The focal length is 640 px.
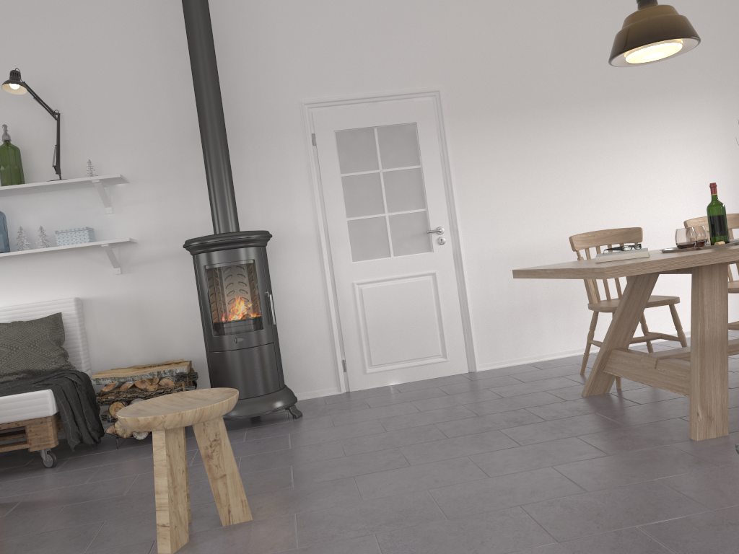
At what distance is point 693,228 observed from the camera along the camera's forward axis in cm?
303

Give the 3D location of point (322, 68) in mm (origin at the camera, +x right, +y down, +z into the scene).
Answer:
(-328, -1474, 4516)

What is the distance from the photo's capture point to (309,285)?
450cm

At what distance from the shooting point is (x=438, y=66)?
4.63 m

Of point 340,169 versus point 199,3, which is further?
point 340,169

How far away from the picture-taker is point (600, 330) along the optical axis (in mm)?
4814

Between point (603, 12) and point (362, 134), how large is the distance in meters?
2.07

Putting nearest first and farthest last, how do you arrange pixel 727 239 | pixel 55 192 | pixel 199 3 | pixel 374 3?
pixel 727 239, pixel 199 3, pixel 55 192, pixel 374 3

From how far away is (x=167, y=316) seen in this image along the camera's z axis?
437 centimetres

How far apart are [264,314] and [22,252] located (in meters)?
1.56

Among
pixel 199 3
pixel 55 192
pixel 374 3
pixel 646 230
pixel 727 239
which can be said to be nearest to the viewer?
pixel 727 239

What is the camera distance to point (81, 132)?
14.1 ft

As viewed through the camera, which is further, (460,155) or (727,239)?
(460,155)

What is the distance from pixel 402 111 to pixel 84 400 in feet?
9.32

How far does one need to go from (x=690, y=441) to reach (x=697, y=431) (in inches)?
2.0

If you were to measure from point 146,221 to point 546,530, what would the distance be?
3354 mm

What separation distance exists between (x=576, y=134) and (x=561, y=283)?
44.0 inches

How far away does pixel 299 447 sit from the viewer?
3273mm

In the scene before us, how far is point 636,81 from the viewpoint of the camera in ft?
15.9

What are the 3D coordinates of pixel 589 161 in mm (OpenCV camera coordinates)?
(1653, -863, 4798)

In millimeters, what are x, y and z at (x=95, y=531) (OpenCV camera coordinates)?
(-1058, 983, 2472)

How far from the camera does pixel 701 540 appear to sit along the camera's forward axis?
1777 millimetres

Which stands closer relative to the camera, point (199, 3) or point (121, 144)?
point (199, 3)
